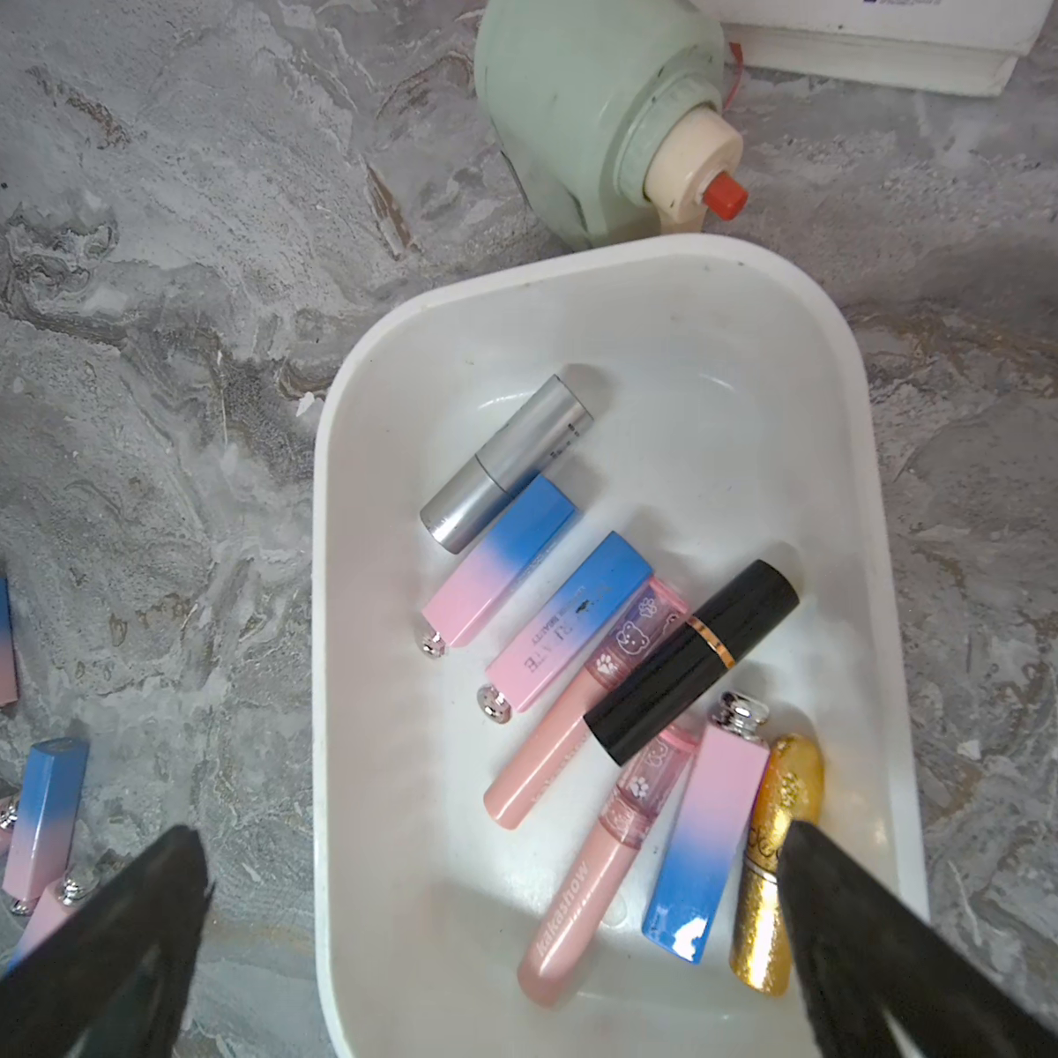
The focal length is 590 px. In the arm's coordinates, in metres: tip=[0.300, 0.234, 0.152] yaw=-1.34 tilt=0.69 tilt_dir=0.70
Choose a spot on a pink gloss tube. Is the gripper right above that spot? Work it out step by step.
Pink gloss tube: pixel (649, 780)
Spot straight below the gripper: (619, 732)
Error right in the image: about 0.007 m
Error up in the image: about -0.018 m
Image right, in the arm's axes = (cos(yaw), sin(yaw)) = (cos(-1.34), sin(-1.34)) = (0.229, -0.973)
Image up, in the arm's axes = (-sin(yaw), cos(yaw)) = (0.973, 0.229)
Move = error right * image right + error up * image up = 0.007 * (0.229, -0.973) + (-0.018) * (0.973, 0.229) = (-0.016, -0.011) m
Goal = tip + move = (0.300, 0.234) + (-0.016, -0.011) = (0.284, 0.223) m
Distance to move = sqrt((-0.016)^2 + (-0.011)^2) = 0.019 m
Lined up (within 0.02 m)? 0.019 < 0.02, so yes
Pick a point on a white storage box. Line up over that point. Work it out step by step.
White storage box: pixel (696, 339)
Spot straight below the gripper: (619, 732)
Error right in the image: about 0.030 m
Error up in the image: about 0.126 m
Image right, in the arm's axes = (cos(yaw), sin(yaw)) = (cos(-1.34), sin(-1.34)) = (0.229, -0.973)
Image up, in the arm's axes = (-sin(yaw), cos(yaw)) = (0.973, 0.229)
Move = error right * image right + error up * image up = 0.030 * (0.229, -0.973) + 0.126 * (0.973, 0.229) = (0.129, 0.000) m
Goal = tip + move = (0.300, 0.234) + (0.129, 0.000) = (0.429, 0.234) m
Distance to move = sqrt(0.129^2 + 0.000^2) = 0.129 m
Lined up before the move (within 0.02 m)? 0.129 >= 0.02, so no
